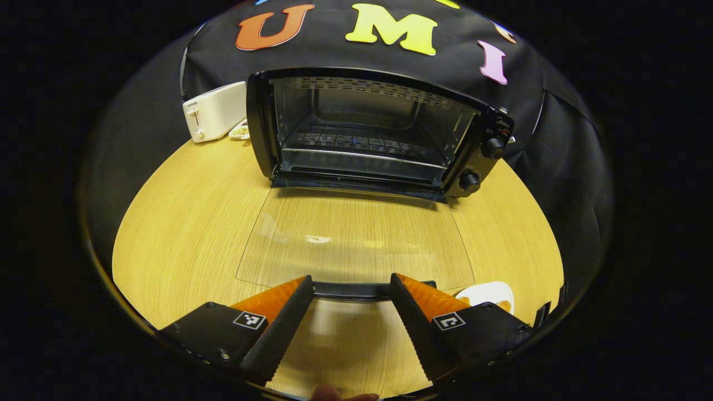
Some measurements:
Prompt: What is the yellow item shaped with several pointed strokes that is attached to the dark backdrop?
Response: It is a letter M.

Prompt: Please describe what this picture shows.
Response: A wide-angle view shows a two-jawed gripper in front of a black appliance with a transparent door on a wooden table, with colourful letters on a dark backdrop behind it.

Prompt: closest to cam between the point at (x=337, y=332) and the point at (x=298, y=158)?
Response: point at (x=337, y=332)

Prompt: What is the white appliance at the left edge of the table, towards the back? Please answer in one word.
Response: Toaster

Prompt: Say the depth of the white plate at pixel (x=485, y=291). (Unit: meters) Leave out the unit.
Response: 0.164

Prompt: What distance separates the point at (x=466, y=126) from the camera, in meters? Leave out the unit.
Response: 0.166

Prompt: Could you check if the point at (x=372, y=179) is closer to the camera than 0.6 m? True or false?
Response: True

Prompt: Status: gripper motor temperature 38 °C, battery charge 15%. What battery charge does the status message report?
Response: 15%

